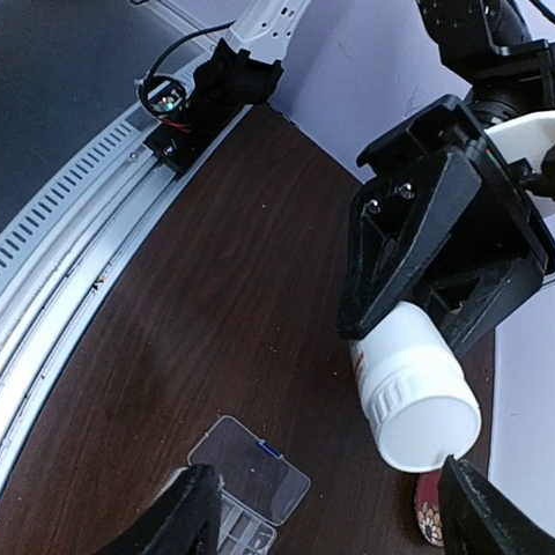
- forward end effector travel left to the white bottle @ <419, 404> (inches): 0.3
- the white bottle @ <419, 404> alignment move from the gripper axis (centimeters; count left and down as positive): [-2.2, -2.1]
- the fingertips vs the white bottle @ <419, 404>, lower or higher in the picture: lower
